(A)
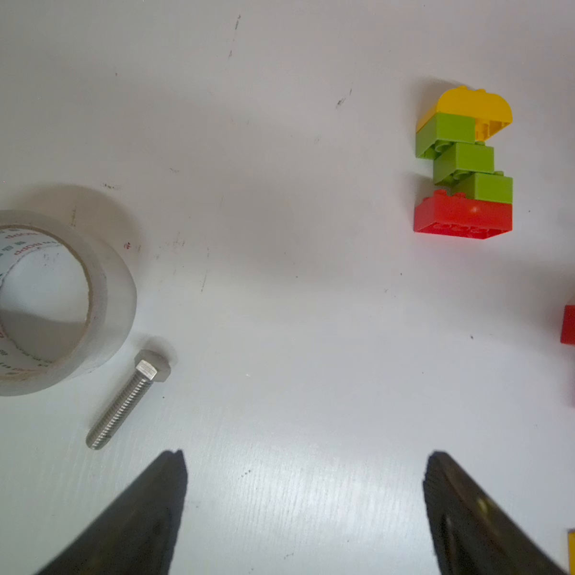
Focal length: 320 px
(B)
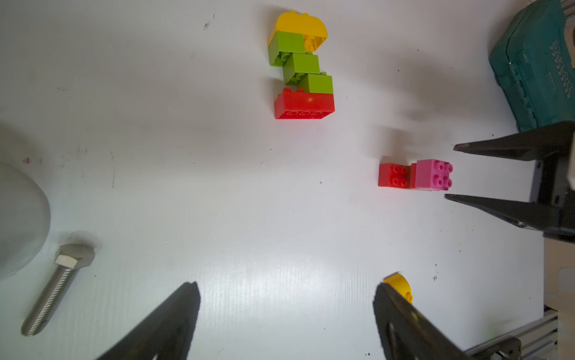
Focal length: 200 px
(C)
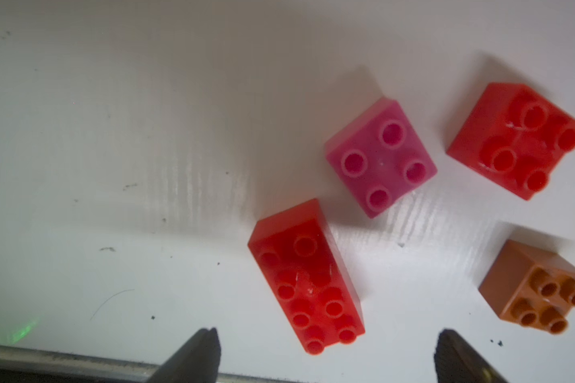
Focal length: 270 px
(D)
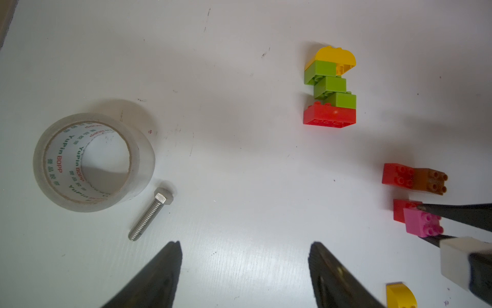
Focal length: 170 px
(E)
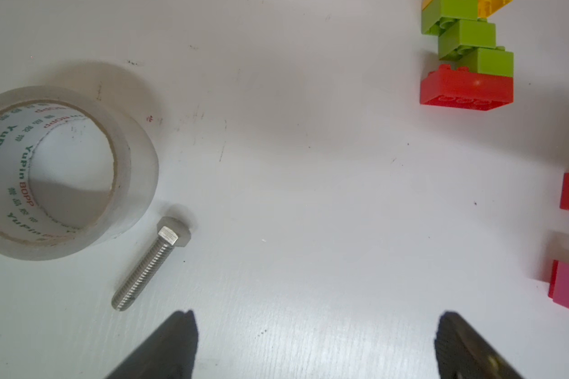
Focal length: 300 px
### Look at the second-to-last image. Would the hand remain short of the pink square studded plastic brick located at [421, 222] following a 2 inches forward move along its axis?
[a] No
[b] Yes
b

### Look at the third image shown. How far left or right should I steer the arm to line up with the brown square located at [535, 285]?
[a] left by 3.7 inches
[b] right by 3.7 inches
b

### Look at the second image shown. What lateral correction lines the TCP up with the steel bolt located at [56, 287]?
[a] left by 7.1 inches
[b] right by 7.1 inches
a

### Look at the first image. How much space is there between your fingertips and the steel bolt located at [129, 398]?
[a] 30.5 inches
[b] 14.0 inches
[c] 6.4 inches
c

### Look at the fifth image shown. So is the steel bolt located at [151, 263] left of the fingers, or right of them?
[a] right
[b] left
b

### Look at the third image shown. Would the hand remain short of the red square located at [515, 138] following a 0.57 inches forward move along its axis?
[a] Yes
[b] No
a

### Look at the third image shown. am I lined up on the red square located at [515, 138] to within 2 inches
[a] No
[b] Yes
a

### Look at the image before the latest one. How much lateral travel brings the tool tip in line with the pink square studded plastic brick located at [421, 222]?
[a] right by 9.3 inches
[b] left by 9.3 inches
a

